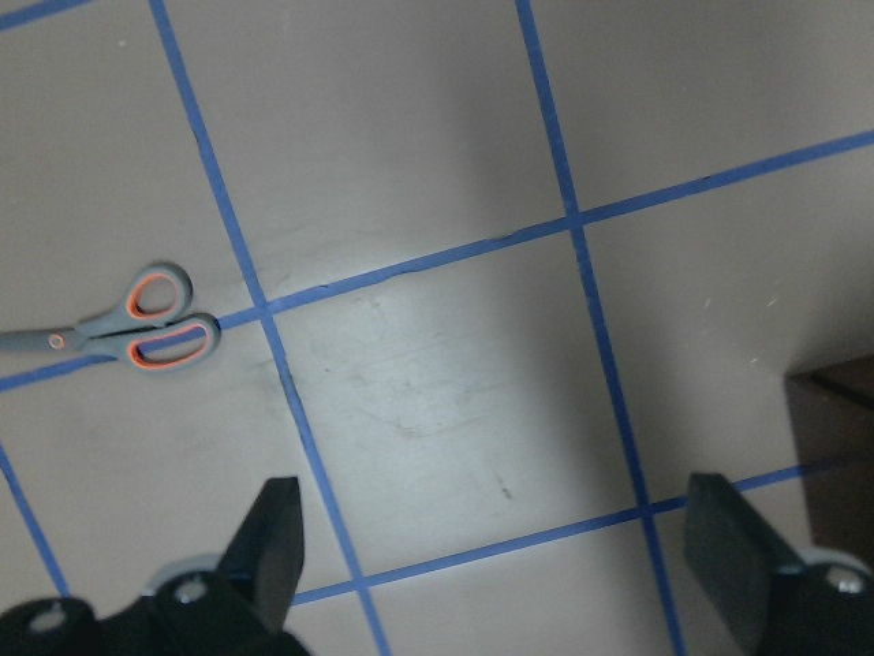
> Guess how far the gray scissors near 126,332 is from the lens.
Looks like 46.6 cm.
